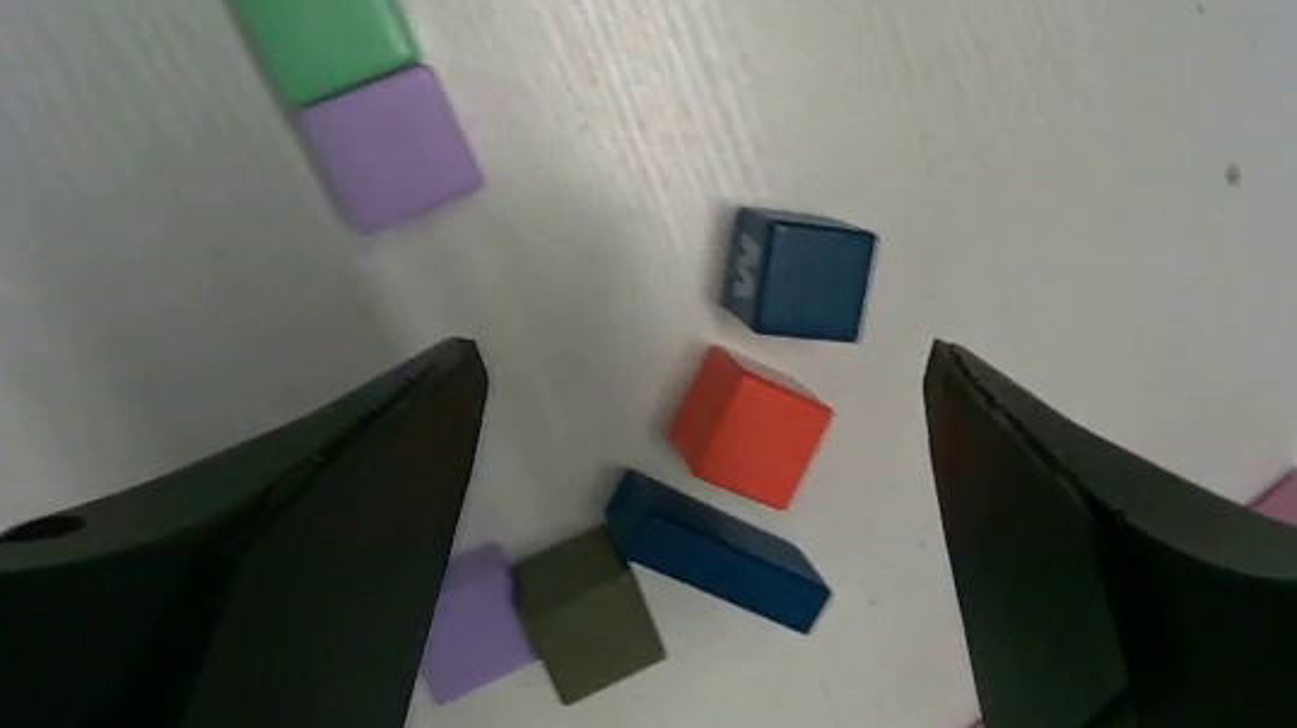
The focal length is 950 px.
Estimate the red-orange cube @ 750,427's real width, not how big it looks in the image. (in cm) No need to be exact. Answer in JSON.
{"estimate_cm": 4}
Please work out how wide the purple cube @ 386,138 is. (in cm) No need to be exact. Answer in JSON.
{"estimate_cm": 3}
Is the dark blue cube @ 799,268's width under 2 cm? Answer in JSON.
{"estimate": false}
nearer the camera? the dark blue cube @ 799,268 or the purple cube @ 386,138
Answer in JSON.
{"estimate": "purple cube"}
